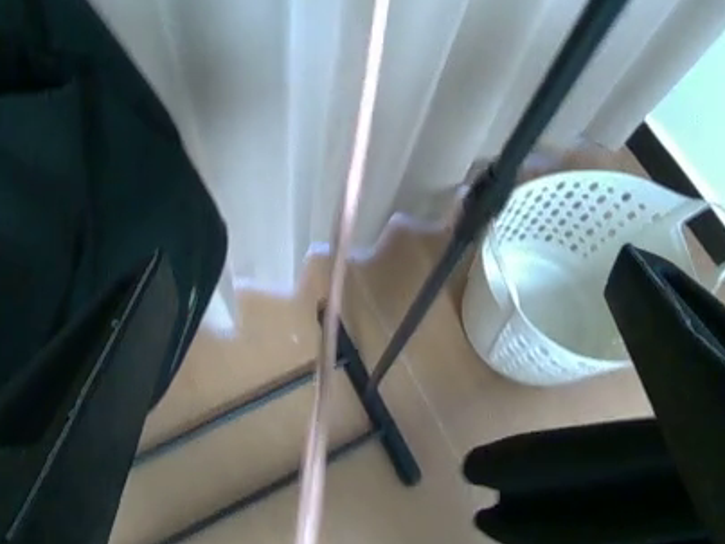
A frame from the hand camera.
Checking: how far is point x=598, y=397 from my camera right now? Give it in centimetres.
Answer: 129.7 centimetres
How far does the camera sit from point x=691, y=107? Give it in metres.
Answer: 1.409 metres
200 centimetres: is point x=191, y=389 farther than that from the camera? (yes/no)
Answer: no
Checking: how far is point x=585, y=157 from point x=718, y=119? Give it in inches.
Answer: 12.2 inches
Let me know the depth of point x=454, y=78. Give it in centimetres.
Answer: 93.8 centimetres
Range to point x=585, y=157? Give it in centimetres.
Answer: 155.9 centimetres
